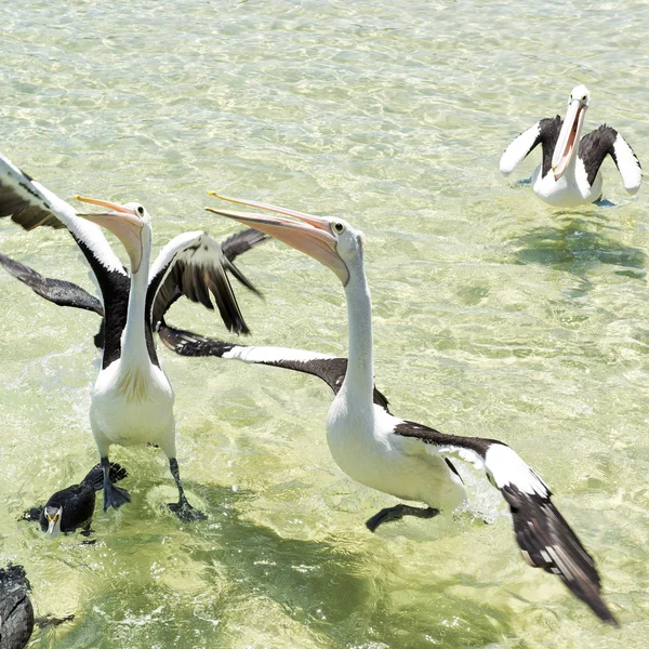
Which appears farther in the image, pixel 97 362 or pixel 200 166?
pixel 200 166

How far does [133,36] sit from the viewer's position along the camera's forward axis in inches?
434

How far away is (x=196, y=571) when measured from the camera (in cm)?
441

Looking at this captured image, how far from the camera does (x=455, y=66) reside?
10.5 metres

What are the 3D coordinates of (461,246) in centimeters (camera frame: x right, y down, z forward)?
(110, -63, 750)

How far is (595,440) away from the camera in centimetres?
535

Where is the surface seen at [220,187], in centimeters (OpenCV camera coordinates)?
(-91, -119, 812)

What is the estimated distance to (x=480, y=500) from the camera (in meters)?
4.98

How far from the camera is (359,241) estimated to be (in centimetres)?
422

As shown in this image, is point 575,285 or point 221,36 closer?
point 575,285

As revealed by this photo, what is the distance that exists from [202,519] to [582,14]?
31.2 ft

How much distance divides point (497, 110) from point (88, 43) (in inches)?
187

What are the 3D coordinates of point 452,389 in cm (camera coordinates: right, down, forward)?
(80, 41, 581)

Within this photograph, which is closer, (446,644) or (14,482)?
(446,644)

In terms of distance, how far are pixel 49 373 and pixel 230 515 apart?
178cm

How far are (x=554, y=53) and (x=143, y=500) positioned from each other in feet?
26.4

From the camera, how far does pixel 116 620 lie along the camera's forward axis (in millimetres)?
4055

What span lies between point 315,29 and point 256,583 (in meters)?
8.50

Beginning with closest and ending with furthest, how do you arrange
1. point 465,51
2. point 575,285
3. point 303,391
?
point 303,391 < point 575,285 < point 465,51

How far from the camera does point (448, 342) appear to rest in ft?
20.7

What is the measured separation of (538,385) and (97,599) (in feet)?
9.96

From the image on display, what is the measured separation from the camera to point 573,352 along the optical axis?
245 inches

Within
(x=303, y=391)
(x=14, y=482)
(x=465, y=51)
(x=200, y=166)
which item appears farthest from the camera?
(x=465, y=51)
